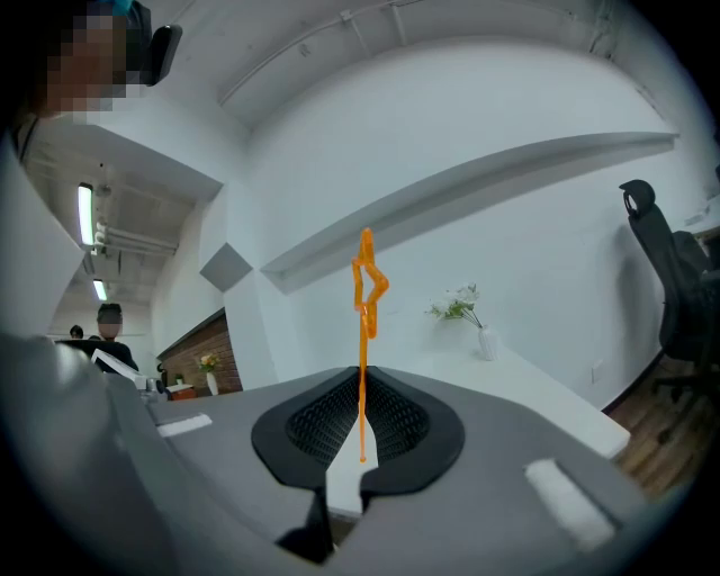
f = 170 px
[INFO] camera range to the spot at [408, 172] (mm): 595
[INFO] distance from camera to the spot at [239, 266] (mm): 829
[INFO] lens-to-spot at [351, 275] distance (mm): 821
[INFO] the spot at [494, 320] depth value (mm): 579
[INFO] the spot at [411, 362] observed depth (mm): 689
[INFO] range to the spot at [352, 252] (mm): 829
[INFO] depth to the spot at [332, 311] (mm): 846
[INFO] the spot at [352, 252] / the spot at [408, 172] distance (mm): 439
